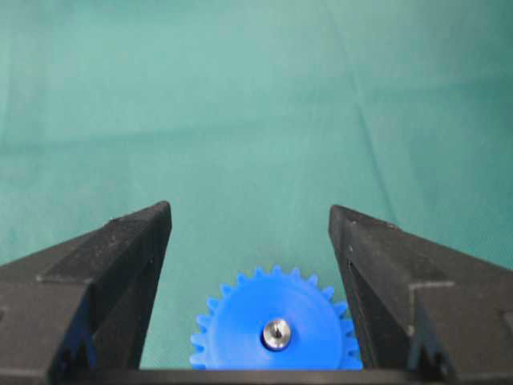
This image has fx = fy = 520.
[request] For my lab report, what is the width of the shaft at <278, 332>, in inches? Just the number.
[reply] 0.5
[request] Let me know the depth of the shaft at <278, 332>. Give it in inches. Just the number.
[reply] 8.9
